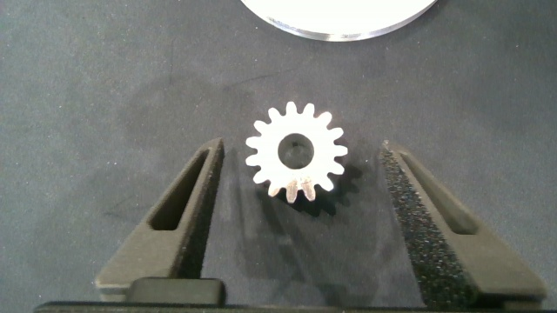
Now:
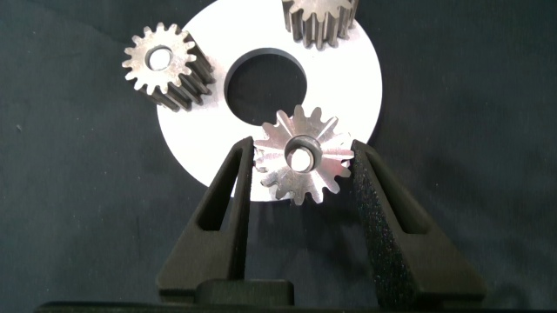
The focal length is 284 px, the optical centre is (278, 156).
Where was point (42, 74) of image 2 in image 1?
out of view
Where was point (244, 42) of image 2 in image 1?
out of view
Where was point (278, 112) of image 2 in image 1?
moved
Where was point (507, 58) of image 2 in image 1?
out of view
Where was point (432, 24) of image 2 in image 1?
out of view
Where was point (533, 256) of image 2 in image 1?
out of view
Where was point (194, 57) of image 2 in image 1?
out of view
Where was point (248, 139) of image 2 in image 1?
on the gripper
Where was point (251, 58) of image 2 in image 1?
out of view
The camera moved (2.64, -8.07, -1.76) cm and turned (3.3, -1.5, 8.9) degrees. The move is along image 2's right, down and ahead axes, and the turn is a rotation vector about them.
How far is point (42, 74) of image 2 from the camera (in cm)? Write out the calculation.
Match in image 1: out of view, so can't triangulate
Estimated depth ≈ 19.4 cm
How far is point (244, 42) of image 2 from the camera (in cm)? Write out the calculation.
Match in image 1: out of view, so can't triangulate
Estimated depth ≈ 17.5 cm
